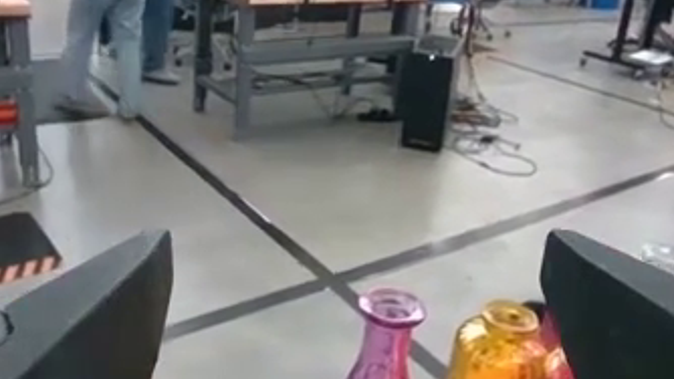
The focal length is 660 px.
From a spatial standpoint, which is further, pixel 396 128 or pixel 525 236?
pixel 396 128

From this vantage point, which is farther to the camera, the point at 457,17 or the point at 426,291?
the point at 457,17

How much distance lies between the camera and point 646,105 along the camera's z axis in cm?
505.2

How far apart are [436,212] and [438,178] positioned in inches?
15.65

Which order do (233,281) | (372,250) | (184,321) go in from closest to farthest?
(184,321)
(233,281)
(372,250)

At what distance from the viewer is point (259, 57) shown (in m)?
3.519

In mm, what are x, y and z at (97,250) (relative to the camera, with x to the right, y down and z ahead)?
(-925, 236, 2501)

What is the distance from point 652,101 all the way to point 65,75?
14.122 ft

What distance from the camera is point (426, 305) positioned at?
7.973ft

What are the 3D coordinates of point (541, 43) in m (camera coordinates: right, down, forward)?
(1.987, -1.430, 6.369)

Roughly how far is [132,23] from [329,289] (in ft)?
6.883

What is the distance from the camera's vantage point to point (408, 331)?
0.338 meters

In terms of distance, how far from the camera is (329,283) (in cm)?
249.1

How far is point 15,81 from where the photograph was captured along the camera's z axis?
109.50 inches

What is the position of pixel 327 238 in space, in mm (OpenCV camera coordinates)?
(-42, 204, 2778)

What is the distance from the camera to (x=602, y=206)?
3349 millimetres

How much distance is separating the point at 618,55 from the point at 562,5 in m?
1.284

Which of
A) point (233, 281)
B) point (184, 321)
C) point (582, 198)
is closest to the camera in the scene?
point (184, 321)

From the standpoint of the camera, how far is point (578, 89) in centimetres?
529.5

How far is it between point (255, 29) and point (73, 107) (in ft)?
4.059

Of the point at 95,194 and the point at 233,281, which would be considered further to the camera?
the point at 95,194

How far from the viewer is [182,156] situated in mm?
3436

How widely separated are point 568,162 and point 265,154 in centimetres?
176.4
